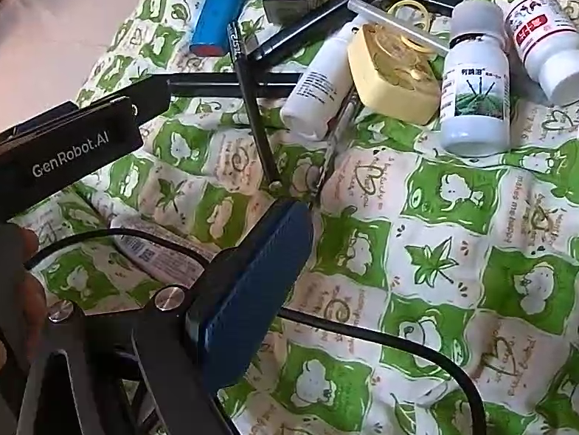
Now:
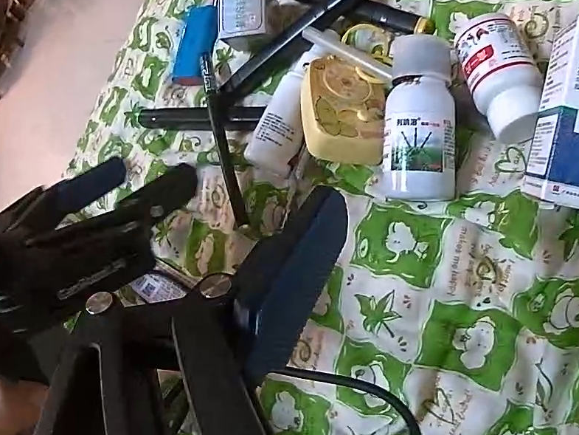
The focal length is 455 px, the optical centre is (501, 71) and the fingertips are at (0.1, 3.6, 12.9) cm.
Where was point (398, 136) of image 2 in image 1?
[463, 84]
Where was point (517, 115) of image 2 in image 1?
[570, 73]
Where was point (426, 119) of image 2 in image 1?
[490, 70]
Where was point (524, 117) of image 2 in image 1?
[575, 75]
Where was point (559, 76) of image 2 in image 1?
out of view
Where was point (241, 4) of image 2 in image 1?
out of view
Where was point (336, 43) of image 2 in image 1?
[383, 15]
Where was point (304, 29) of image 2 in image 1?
[350, 0]
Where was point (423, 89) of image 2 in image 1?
[485, 46]
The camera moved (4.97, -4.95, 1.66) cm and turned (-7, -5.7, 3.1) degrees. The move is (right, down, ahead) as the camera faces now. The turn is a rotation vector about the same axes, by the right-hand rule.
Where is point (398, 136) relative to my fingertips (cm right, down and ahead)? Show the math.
Same point in image 1: (463, 84)
Lens distortion: small
With the camera's turn undone = (463, 84) rotated by (7, 5.7, -3.1) degrees = (508, 29)
Disparity in x = 508 - 398 = 110 px
Pixels from centre = 508 - 501 = 7 px
Depth = (focal length · move right - pixels from centre · move ahead) / disparity = (455 · 4.97 - 7 · 1.66) / 110 = (2261.35 - 11.62) / 110 = 2249.73 / 110 = 20.5 cm
Right of the camera ≈ -4.8 cm
Down from the camera ≈ 3.0 cm
From the fingertips = (right, down, depth) - fingertips = (-4.8, 3.0, 20.5) - (0.1, 3.6, 12.9) = (-4.9, -0.6, 7.6) cm
Would the fingertips close on that exact spot? no
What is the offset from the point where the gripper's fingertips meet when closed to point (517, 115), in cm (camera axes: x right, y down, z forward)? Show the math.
Same point in image 1: (570, 73)
Lens distortion: small
With the camera's turn undone = (570, 73) rotated by (7, 5.7, -3.1) degrees = (616, 12)
Disparity in y = 12 - 115 = -103 px
Pixels from centre = 12 - 71 = -59 px
Depth = (focal length · move down - pixels from centre · move ahead) / disparity = (455 · (-4.95) - (-59) · 1.66) / (-103) = (-2252.25 - (-97.94)) / (-103) = -2154.31 / (-103) = 20.9 cm
Right of the camera = (x - centre x) · depth / focal length = (517 - 501) · 20.9 / 455 = 0.7 cm
Down from the camera = (y - centre y) · depth / focal length = (115 - 71) · 20.9 / 455 = 2.0 cm
From the fingertips = (right, down, depth) - fingertips = (0.7, 2.0, 20.9) - (0.1, 3.6, 12.9) = (0.6, -1.6, 8.0) cm
Would the fingertips close on that exact spot? no
